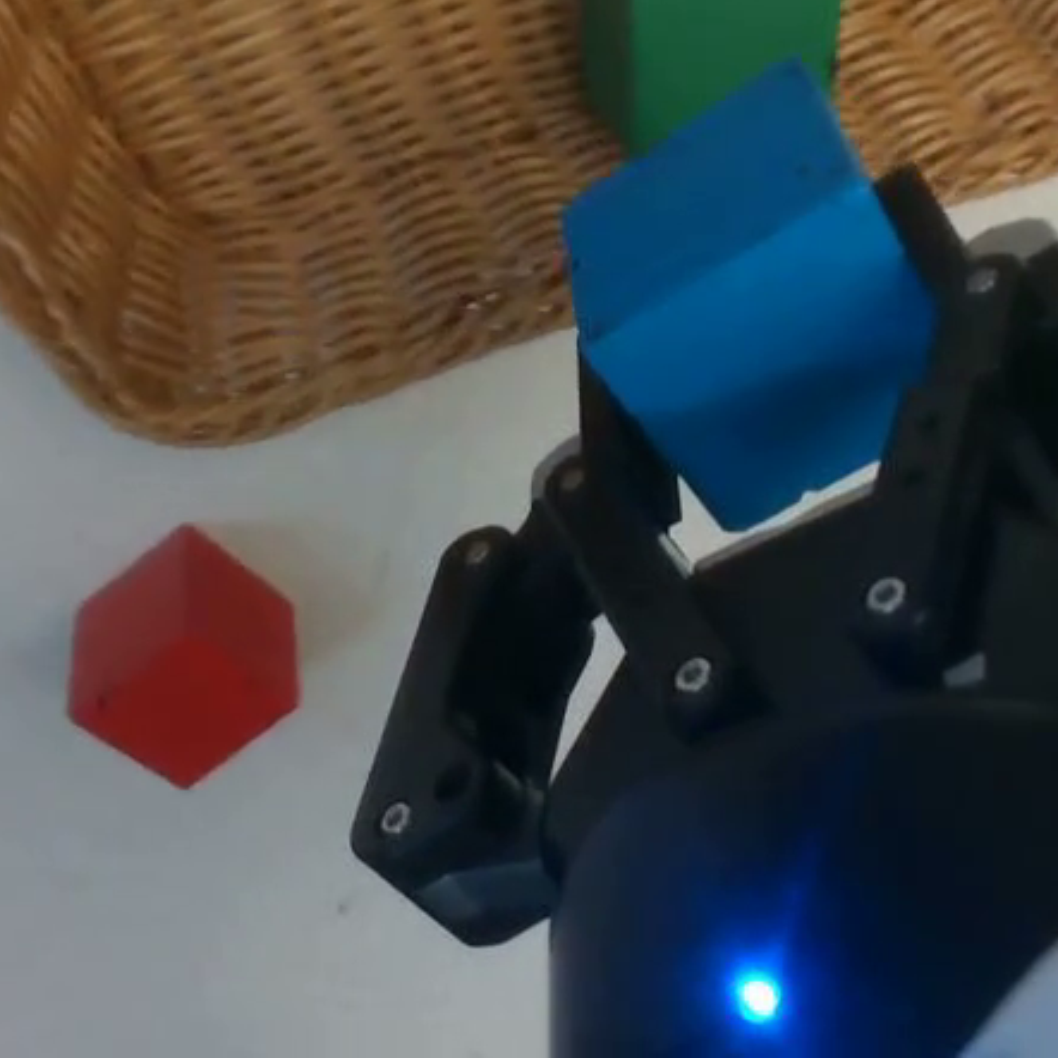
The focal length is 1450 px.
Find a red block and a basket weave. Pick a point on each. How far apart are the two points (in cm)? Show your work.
Red block: at (185, 657), depth ≈ 42.5 cm
Basket weave: at (254, 159), depth ≈ 37.7 cm
Difference across the image ≈ 13.7 cm
Depth difference = 42.5 - 37.7 = 4.8 cm
Distance = sqrt(difference across the image^2 + depth difference^2) = sqrt(13.7^2 + 4.8^2) = 14.5 cm
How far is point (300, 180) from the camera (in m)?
0.382
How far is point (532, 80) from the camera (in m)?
0.377
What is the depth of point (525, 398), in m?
0.452
